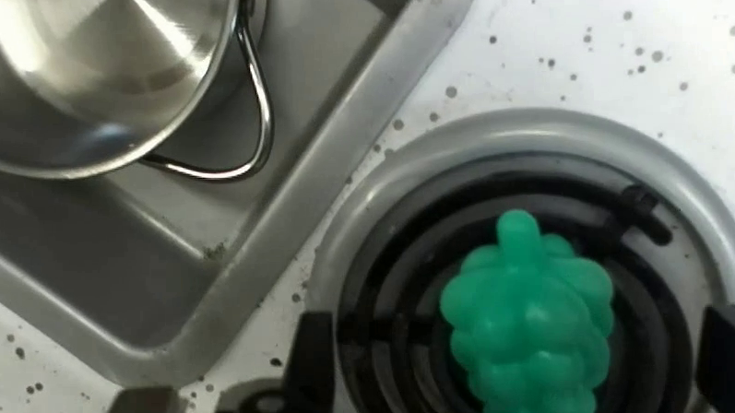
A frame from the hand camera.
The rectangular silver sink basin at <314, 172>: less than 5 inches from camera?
No.

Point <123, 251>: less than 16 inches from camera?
Yes.

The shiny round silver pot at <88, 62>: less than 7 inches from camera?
No.

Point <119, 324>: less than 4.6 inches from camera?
No.

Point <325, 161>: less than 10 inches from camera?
Yes.

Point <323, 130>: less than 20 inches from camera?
Yes.

